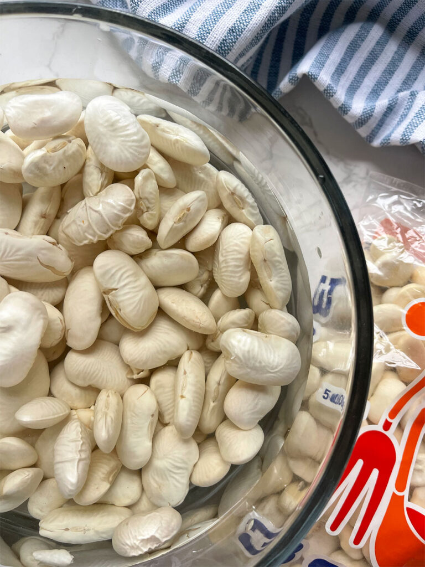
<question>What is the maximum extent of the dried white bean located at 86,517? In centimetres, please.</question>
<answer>2.6 cm</answer>
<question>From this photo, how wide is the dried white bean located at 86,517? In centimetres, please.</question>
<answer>1.0 cm</answer>
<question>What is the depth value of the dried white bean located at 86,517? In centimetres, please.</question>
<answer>22.0 cm</answer>
